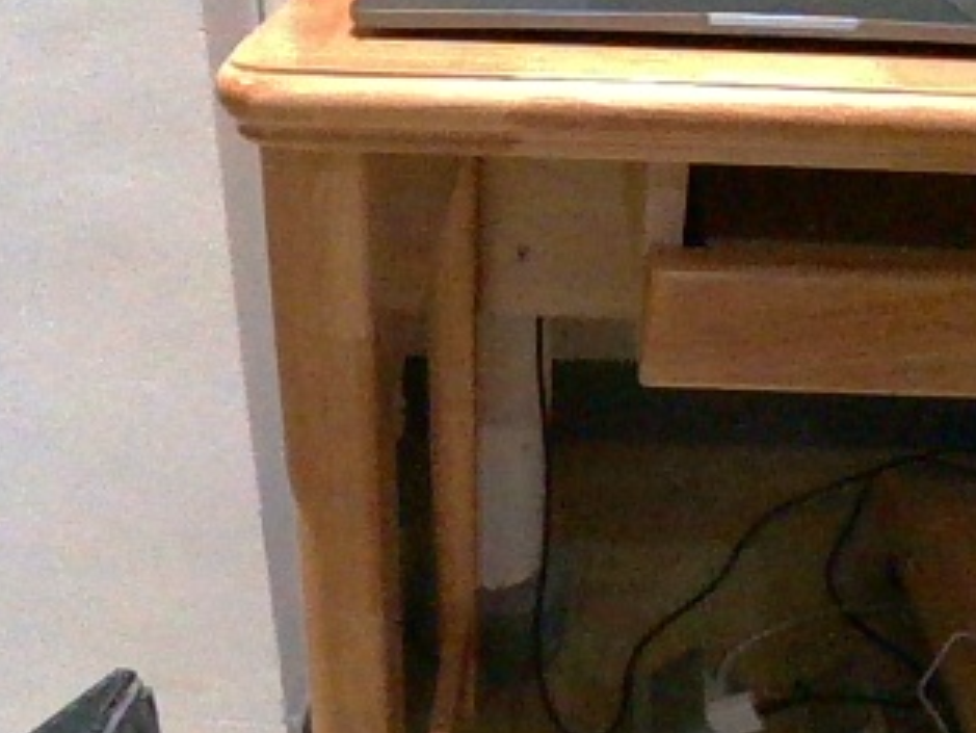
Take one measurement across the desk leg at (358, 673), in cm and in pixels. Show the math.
True size ≈ 3.7 cm
Endpoints: (312, 677), (396, 670)
Size in pixels = √((396 − 312)² + (677 − 670)²) = 84 px
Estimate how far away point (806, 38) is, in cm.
44.3
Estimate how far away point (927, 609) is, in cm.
120.6
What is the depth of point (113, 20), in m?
0.69
